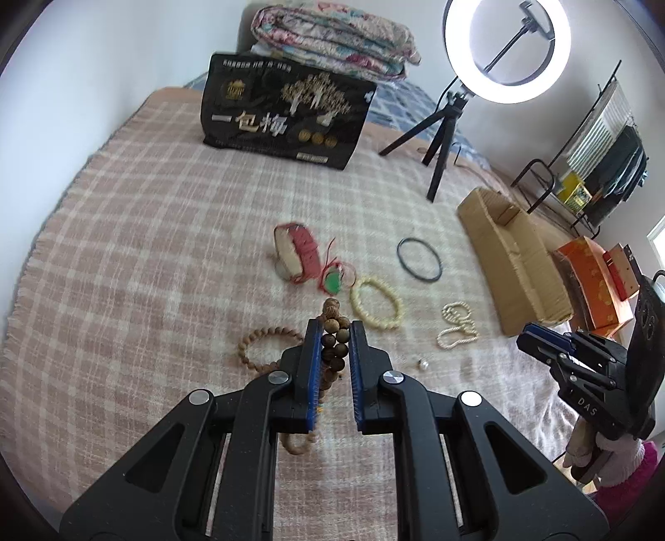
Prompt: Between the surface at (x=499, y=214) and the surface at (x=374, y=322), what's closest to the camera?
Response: The surface at (x=374, y=322) is in front.

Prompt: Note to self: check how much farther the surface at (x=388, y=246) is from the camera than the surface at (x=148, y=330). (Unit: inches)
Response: Estimated 5.7 inches.

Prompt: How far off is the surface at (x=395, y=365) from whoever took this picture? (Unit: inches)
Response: It's roughly 9.2 inches from the lens.

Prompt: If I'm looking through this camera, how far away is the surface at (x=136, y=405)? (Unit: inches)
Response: It's 5.4 inches away.

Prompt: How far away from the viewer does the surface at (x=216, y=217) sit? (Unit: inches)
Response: Somewhere near 10.4 inches.

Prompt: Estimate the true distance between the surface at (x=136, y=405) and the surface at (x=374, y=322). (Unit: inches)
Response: Close to 9.4 inches.

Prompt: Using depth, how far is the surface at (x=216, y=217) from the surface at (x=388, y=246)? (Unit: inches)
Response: Somewhere around 8.3 inches.

